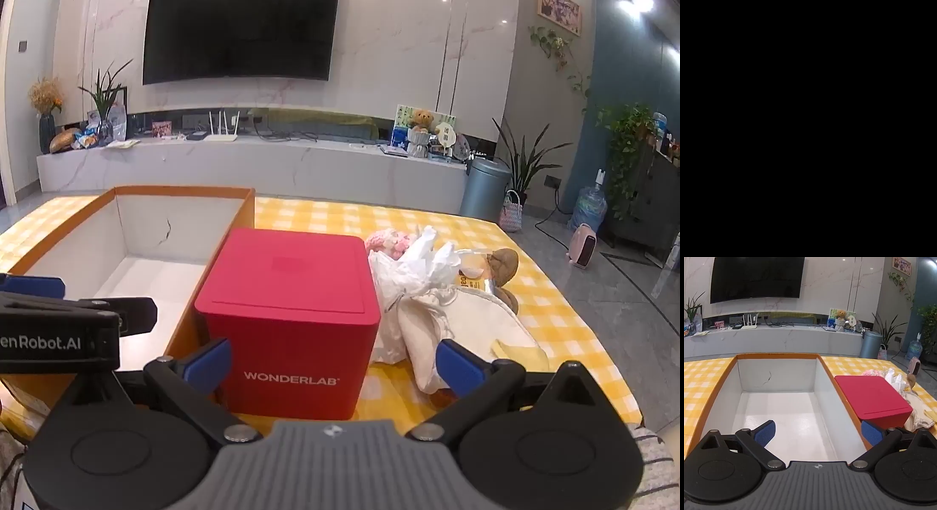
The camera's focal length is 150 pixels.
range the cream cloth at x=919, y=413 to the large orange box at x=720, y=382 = 44.6 cm.
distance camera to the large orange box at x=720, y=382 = 23.0 cm.
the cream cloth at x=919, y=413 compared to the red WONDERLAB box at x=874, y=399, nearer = The red WONDERLAB box.
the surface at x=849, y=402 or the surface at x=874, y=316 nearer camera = The surface at x=849, y=402.
